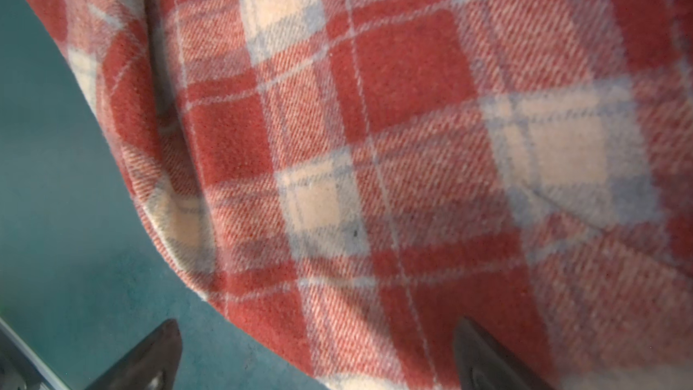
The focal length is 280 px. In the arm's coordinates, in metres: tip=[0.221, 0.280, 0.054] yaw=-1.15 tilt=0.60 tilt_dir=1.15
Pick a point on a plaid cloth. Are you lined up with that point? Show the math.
Plaid cloth: pixel (399, 126)
Where the gripper would land if it went straight down: (337, 298)
Gap right in the image ≈ 0.025 m
Gap up in the image ≈ 0.069 m
Image right, in the arm's axes = (cos(yaw), sin(yaw)) = (cos(-1.15), sin(-1.15)) = (0.408, -0.913)
Image up, in the arm's axes = (-sin(yaw), cos(yaw)) = (0.913, 0.408)
Move = gap right × image right + gap up × image up = 0.025 × (0.408, -0.913) + 0.069 × (0.913, 0.408) = (0.073, 0.005) m
Goal = tip + move = (0.221, 0.280) + (0.073, 0.005) = (0.294, 0.285) m
Length of the move = √(0.073² + 0.005²) = 0.073 m
Lined up (within 0.02 m)? 0.073 ≥ 0.02, so no
